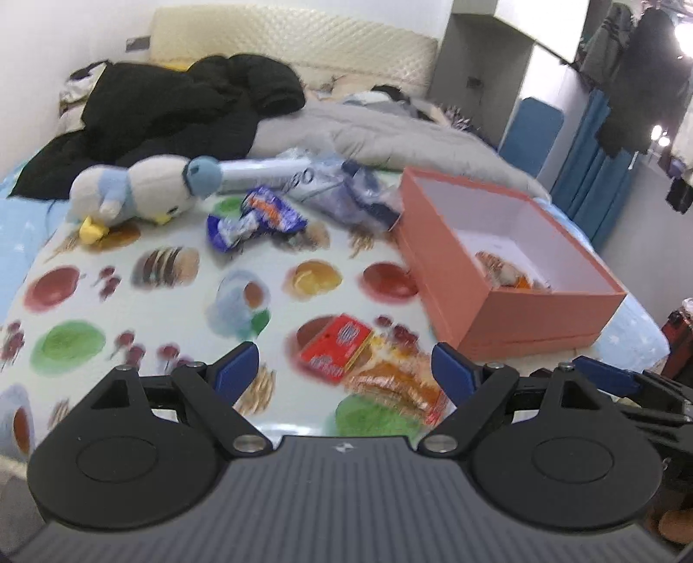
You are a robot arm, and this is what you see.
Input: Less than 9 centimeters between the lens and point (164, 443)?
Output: yep
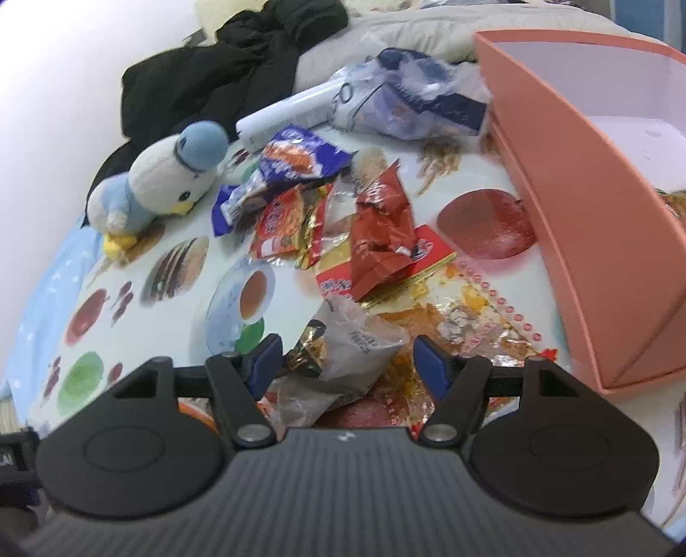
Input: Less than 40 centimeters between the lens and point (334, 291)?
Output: yep
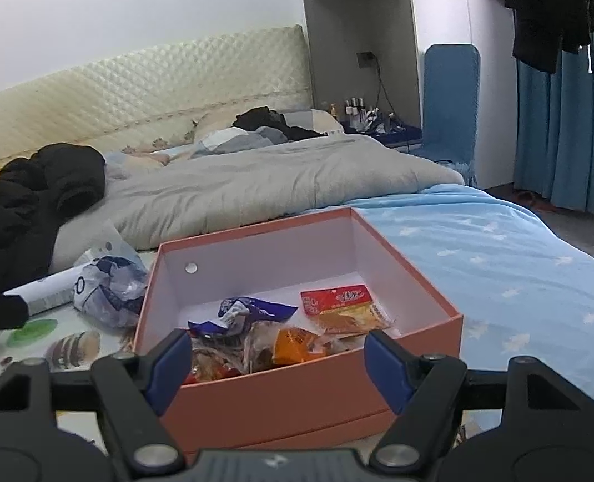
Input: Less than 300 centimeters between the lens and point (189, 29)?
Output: yep
